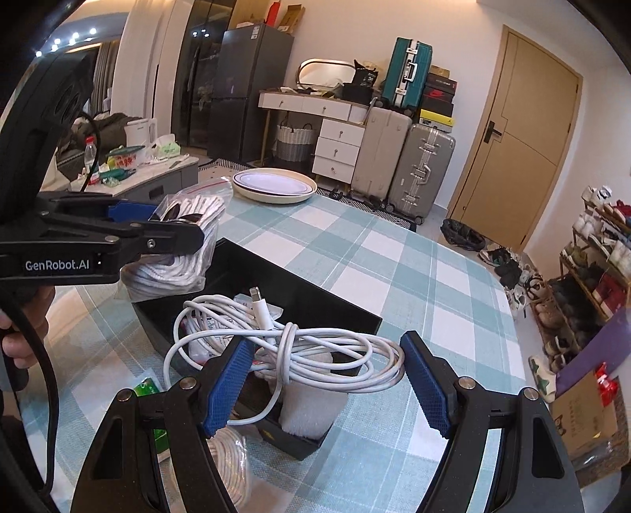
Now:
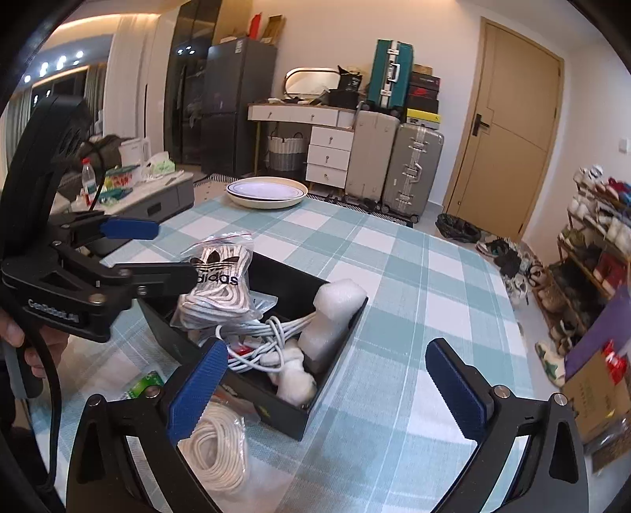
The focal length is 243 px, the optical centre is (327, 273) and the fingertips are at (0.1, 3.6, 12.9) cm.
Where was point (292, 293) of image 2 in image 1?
[296, 305]
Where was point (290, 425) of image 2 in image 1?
[292, 445]
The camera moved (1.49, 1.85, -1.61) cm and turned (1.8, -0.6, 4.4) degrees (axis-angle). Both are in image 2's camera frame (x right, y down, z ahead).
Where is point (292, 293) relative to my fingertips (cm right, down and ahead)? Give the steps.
Same point in image 1: (296, 305)
Lens distortion: small
Without the rotation = (296, 305) rotated by (-1.8, 0.6, -4.4) degrees = (301, 315)
Shift in y = 315 - 293 = 22 px
Pixels from centre = 315 - 273 = 42 px
Depth = (focal length * move down - pixels from centre * move ahead) / shift = (243 * 1.85 - 42 * (-1.61)) / 22 = (449.55 - (-67.62)) / 22 = 517.17 / 22 = 23.5 cm
Right of the camera = (x - centre x) * depth / focal length = (292 - 327) * 23.5 / 243 = -3.4 cm
Down from the camera = (y - centre y) * depth / focal length = (293 - 273) * 23.5 / 243 = 1.9 cm
From the fingertips = (right, down, depth) - fingertips = (-3.4, 1.9, 23.5) - (0.1, 3.6, 12.9) = (-3.5, -1.7, 10.6) cm
Would closing now pinch that exact spot? no
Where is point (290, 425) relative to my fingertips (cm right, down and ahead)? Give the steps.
Same point in image 1: (292, 445)
Lens distortion: too large to triangulate
Depth by eye ~ 14.3 cm
Right of the camera ~ -2.6 cm
Down from the camera ~ 10.5 cm
From the fingertips = (right, down, depth) - fingertips = (-2.6, 10.5, 14.3) - (0.1, 3.6, 12.9) = (-2.7, 6.9, 1.4) cm
Would closing now pinch that exact spot? no
